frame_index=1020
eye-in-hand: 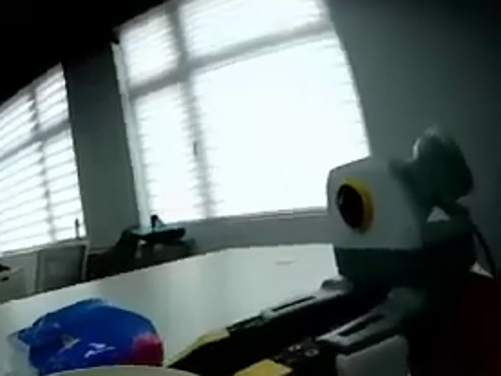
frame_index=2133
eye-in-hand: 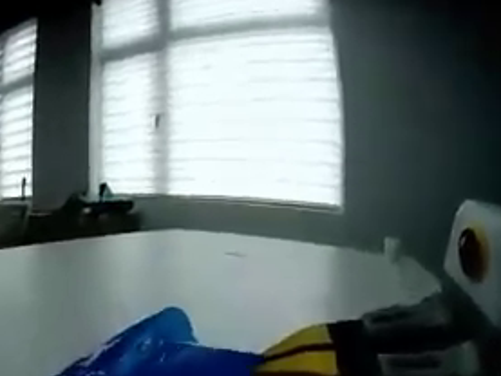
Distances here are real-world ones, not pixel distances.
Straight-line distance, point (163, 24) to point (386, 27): 4.8 feet.
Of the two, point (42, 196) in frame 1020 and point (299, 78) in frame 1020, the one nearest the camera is point (299, 78) in frame 1020.
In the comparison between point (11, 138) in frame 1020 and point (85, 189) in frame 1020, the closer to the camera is point (85, 189) in frame 1020.
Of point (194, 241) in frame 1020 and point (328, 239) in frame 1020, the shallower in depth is point (328, 239) in frame 1020.
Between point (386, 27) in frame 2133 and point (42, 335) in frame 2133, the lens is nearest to point (42, 335) in frame 2133.
